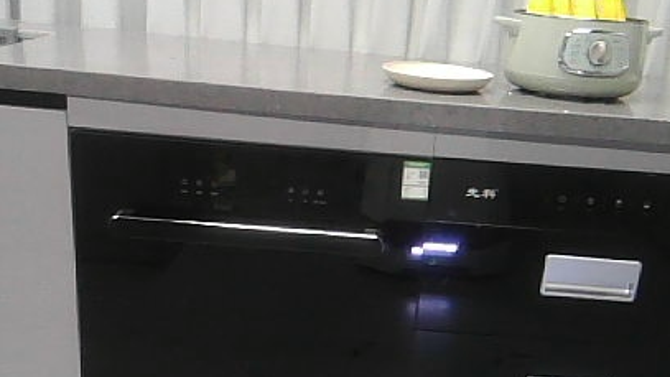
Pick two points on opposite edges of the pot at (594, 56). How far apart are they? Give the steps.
Actual span ≈ 22.8 cm
Endpoints: (508, 51), (643, 60)
Span in pixels = sqrt((643 - 508)^2 + (60 - 51)^2) = 135 px
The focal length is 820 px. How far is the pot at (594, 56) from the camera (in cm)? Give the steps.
Depth = focal length * actual span / span in pixels = 820 * 22.8 / 135 = 138.5 cm
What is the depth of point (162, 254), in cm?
137.8
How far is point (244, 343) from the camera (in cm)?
144.2
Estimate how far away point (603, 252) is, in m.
1.391
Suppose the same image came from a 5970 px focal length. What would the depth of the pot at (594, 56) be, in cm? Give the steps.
Depth = focal length * actual span / span in pixels = 5970 * 22.8 / 135 = 1008.3 cm
